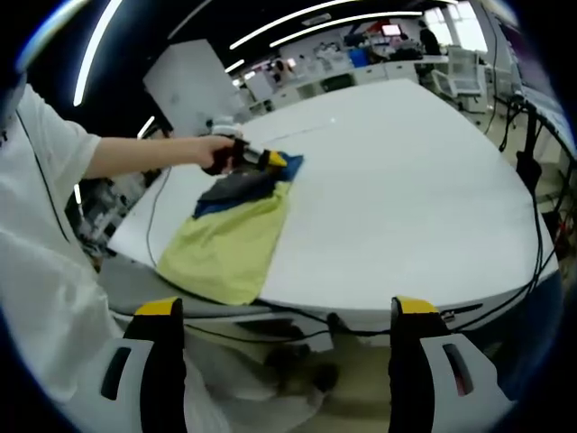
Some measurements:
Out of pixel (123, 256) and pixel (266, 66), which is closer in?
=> Pixel (123, 256)
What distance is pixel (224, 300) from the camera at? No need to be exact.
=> 0.27 m
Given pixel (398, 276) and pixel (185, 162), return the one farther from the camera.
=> Pixel (185, 162)
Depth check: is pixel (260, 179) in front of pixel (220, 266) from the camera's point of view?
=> No
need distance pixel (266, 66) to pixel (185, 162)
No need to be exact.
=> 5.40 m
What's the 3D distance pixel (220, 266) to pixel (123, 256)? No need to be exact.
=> 0.79 m
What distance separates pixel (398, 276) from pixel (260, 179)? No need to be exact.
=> 0.39 m
